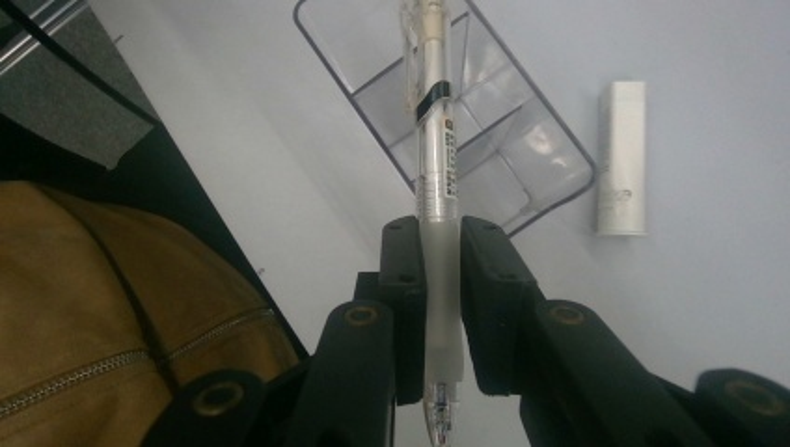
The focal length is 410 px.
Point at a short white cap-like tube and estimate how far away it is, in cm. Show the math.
Location: (621, 159)
Edges: (621, 81), (621, 235)
Size in pixels = 235 - 81 = 154 px
Real size ≈ 8.8 cm
Distance from the camera = focal length * real size / size in pixels = 410 * 8.8 / 154 = 23.4 cm
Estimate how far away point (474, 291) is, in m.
0.082
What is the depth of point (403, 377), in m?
0.076
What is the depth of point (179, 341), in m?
0.280
